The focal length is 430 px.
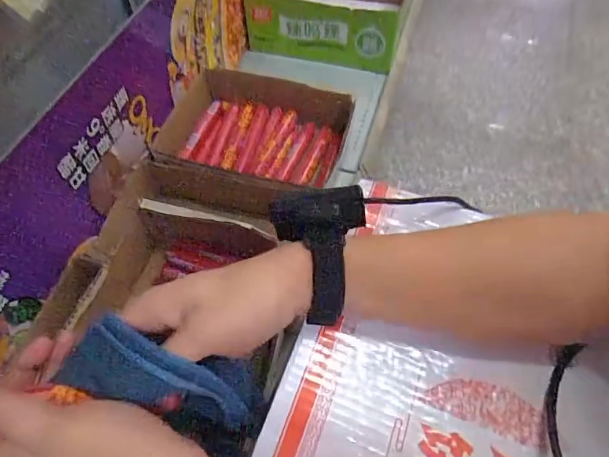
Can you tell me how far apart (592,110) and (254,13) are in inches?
40.92

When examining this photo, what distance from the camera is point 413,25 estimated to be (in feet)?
4.58

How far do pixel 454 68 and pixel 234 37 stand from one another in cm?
83.4

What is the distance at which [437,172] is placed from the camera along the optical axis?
112.9 centimetres

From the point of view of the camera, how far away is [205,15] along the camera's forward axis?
846 millimetres

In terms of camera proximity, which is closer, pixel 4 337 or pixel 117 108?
pixel 4 337

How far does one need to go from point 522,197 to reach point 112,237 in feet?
3.35

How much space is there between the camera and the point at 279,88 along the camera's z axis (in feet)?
2.93

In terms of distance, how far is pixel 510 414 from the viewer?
31.5cm

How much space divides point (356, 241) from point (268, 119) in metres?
0.65

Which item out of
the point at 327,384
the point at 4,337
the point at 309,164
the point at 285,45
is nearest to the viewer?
the point at 327,384

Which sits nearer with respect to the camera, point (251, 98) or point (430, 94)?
point (251, 98)

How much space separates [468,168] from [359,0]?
1.733 ft

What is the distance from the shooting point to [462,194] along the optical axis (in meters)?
1.15

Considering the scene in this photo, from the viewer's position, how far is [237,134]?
2.909 feet

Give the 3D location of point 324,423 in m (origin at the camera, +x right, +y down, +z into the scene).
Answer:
(0.013, 0.133, 0.293)

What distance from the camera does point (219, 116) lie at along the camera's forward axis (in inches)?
35.10

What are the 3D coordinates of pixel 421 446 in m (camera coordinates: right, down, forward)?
(0.078, 0.146, 0.293)

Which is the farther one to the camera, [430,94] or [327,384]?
[430,94]

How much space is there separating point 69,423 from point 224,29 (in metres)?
0.98

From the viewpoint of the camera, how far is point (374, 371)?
12.21 inches

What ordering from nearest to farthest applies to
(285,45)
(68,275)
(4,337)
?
(4,337), (68,275), (285,45)

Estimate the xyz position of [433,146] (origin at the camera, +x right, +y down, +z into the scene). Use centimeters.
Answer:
(36.9, -23.8, 126.4)
